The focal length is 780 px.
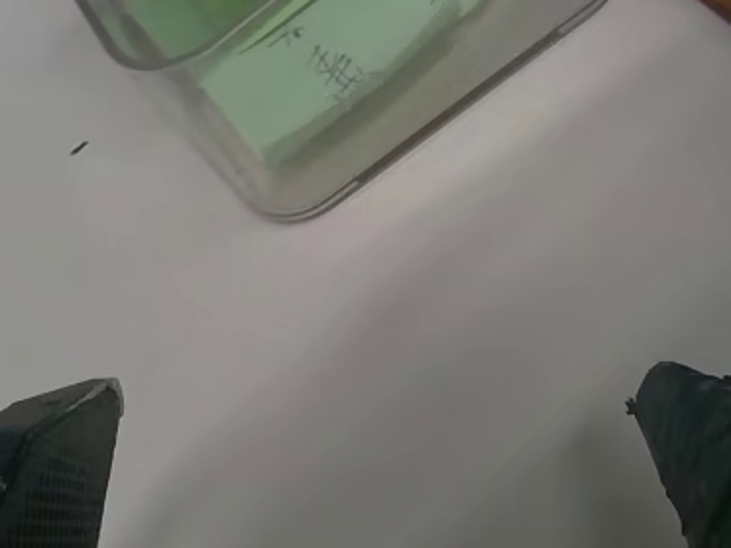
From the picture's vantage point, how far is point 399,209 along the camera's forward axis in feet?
0.52

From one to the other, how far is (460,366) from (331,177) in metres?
0.05

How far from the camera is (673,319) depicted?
0.13 metres

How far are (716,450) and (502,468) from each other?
49 mm

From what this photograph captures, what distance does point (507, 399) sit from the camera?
0.443 feet

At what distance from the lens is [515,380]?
13.6 centimetres

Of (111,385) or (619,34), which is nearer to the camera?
(111,385)

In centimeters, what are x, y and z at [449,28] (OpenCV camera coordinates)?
(1.7, -5.0, 16.3)

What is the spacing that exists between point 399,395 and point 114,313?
0.230 ft

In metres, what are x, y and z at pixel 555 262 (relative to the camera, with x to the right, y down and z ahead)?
(0.035, -0.002, 0.144)

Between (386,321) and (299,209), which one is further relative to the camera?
(299,209)

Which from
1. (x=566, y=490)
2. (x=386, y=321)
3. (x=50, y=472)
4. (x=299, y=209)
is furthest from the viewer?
(x=299, y=209)

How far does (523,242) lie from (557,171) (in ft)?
0.05

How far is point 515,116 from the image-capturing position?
6.28 inches

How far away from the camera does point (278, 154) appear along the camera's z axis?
161mm

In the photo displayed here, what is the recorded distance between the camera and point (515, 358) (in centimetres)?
13.8

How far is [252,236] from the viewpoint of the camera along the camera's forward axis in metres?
0.17

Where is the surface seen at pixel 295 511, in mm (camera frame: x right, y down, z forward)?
(-13, 43, 135)

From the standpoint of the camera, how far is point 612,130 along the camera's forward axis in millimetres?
152

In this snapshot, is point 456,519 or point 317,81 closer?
point 456,519

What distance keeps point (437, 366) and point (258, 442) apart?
0.04 meters

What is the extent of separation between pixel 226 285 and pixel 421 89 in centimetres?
5.9

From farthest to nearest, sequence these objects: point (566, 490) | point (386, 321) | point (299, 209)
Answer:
point (299, 209) > point (386, 321) > point (566, 490)
